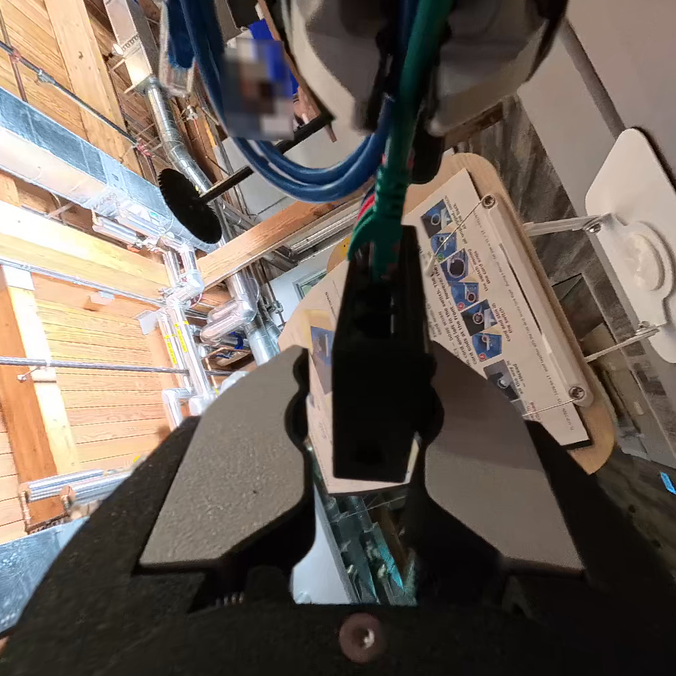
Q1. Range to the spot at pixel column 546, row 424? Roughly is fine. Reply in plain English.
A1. Relative to the camera, the spot at pixel column 546, row 424 sits at a depth of 33 cm.

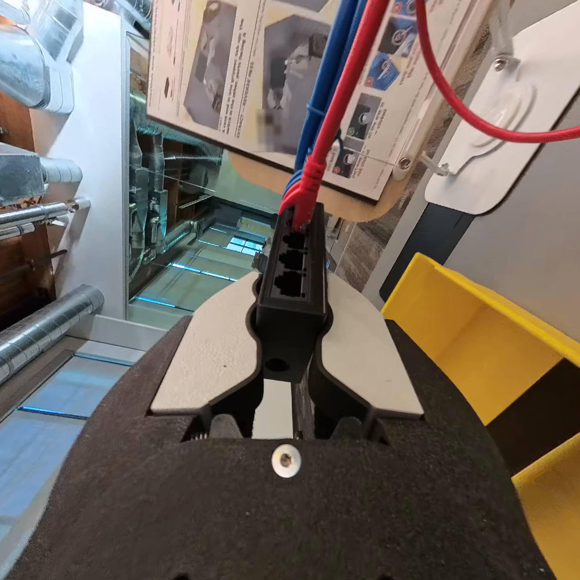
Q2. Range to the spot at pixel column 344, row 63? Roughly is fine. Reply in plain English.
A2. Relative to the camera, the spot at pixel column 344, row 63 sits at a depth of 9 cm.

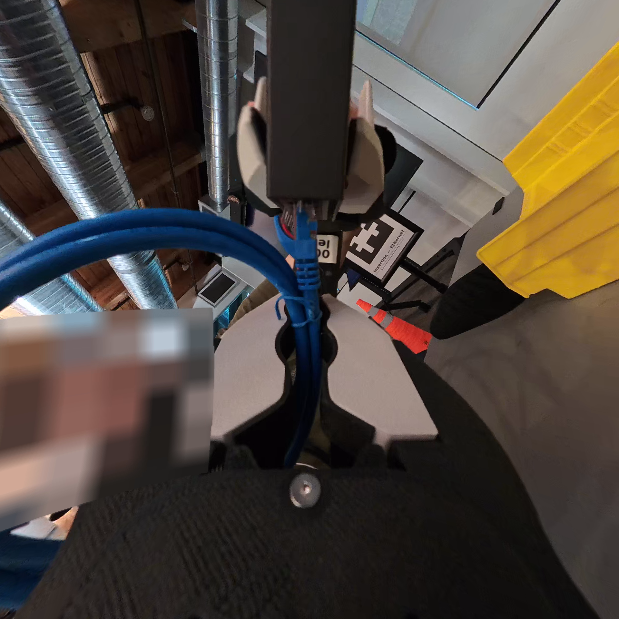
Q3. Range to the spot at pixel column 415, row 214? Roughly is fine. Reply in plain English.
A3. Relative to the camera, the spot at pixel column 415, row 214 sits at a depth of 277 cm.

